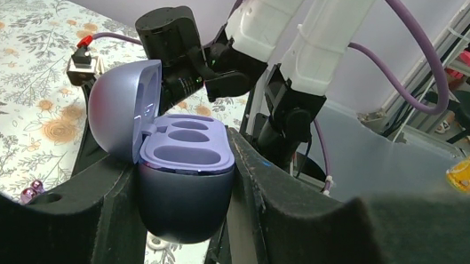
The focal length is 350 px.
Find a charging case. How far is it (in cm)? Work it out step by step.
Position in the image: (181, 155)
Endpoints: (121, 66), (216, 230)
Apparent span = sqrt((216 - 121)^2 + (230 - 66)^2) = 190 px
Real span ≈ 5.2 cm
Depth = focal length * real span / apparent span = 350 * 5.2 / 190 = 9.6 cm
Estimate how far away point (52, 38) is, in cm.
65.0
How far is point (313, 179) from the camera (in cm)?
54.9
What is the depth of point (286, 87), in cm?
46.5
